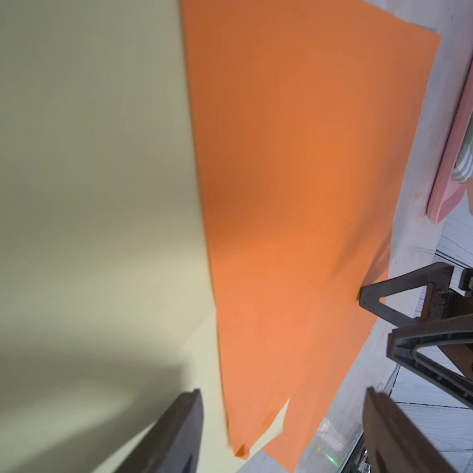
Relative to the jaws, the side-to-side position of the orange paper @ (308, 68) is 0.4 inches to the right.
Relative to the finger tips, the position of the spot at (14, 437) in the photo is lower.
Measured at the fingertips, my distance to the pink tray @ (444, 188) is 12.1 inches.
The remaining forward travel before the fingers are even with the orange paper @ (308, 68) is 1.5 inches.
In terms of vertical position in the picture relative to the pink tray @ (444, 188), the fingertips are further down.
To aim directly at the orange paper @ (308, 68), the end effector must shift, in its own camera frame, up.
